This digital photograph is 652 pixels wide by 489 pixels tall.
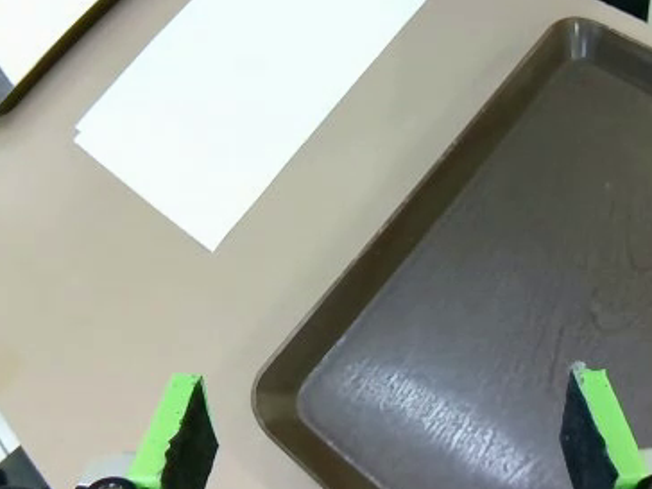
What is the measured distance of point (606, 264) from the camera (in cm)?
40.2

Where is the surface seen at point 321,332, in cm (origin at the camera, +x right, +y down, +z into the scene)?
(-0.4, 6.2, 46.0)

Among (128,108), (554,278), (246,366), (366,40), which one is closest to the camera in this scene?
(554,278)

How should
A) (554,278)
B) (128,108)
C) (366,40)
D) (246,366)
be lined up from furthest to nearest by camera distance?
(128,108) → (366,40) → (246,366) → (554,278)

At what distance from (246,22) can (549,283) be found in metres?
0.401

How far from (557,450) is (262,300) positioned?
0.803 ft

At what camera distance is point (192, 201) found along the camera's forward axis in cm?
56.7

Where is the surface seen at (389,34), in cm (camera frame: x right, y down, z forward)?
(5.5, -18.3, 55.1)

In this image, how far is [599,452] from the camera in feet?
0.350

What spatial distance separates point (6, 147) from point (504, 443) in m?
0.622

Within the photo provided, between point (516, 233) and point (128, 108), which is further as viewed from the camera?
point (128, 108)

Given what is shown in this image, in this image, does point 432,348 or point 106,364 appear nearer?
point 432,348

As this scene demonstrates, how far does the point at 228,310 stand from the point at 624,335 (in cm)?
29.4

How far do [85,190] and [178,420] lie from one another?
56.1 centimetres

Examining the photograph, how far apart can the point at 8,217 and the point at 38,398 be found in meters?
0.220

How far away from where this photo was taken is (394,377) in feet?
1.426

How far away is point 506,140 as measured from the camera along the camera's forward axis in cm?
46.6

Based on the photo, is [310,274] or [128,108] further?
[128,108]

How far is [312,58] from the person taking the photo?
575mm

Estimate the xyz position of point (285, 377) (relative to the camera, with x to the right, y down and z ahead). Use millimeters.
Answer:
(-29, 95, 461)

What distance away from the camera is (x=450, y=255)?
0.451m

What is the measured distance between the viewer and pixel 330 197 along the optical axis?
1.674 feet

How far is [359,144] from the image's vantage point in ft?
1.702
